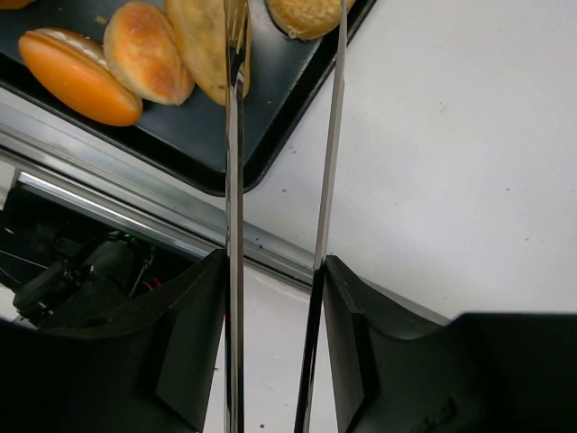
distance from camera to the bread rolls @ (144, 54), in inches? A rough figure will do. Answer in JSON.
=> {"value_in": 9}
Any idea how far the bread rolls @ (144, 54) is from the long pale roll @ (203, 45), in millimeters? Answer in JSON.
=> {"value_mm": 37}
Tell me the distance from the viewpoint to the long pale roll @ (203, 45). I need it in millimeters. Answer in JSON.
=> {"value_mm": 225}
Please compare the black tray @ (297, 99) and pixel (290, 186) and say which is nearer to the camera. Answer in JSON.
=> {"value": "black tray @ (297, 99)"}
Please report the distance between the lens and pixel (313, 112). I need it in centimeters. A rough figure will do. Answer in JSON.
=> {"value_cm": 31}
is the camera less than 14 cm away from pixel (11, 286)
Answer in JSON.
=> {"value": false}
